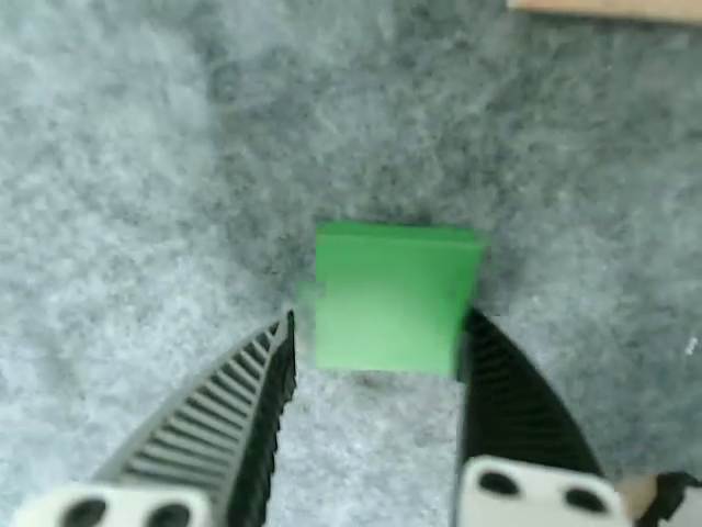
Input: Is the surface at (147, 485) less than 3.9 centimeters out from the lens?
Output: no
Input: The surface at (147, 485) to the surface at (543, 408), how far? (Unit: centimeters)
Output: 7 centimeters
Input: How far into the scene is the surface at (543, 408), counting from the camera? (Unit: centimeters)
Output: 9 centimeters
